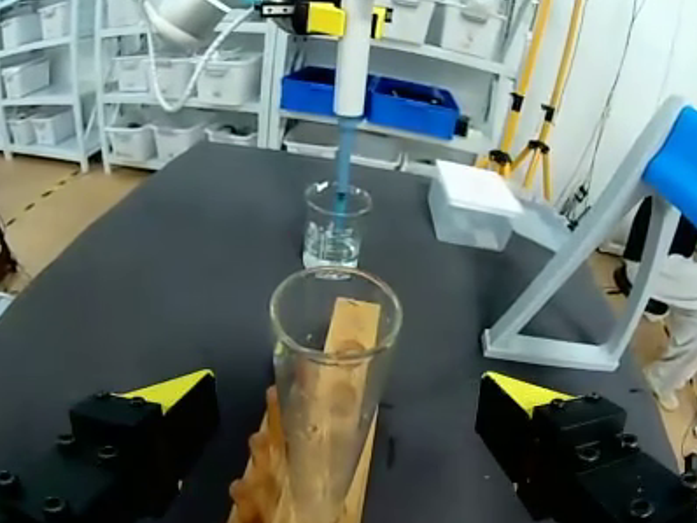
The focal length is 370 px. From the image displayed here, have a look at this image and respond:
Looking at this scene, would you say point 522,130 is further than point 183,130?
Yes

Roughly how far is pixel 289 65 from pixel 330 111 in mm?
472

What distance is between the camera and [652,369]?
47.39 inches

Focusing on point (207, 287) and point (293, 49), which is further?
point (293, 49)

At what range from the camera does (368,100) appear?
5.216ft

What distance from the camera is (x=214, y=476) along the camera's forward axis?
20.3 cm

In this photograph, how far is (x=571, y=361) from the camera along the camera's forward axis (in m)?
0.310

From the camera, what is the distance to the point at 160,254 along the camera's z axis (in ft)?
1.223

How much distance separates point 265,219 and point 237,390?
0.819 ft

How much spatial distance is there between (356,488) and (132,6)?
230.3 cm

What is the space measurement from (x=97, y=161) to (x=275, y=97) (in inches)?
60.80

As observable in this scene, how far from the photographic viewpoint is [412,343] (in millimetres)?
325

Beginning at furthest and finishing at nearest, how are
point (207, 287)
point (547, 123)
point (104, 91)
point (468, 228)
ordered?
1. point (104, 91)
2. point (547, 123)
3. point (468, 228)
4. point (207, 287)

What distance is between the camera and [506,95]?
186.8 centimetres

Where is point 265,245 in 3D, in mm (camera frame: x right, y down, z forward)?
(-95, -18, 414)

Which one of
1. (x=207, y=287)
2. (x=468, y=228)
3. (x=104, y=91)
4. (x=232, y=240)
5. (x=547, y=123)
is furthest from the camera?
(x=104, y=91)

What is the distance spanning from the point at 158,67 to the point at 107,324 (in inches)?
71.83

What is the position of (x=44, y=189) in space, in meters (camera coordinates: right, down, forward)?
(-2.008, -0.449, 1.793)

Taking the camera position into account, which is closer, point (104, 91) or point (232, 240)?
point (232, 240)

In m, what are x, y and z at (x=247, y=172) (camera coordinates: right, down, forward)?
(-0.160, -0.141, 0.561)

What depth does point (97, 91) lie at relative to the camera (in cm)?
172.2

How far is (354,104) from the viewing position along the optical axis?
0.944 ft

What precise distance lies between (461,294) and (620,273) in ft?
4.518
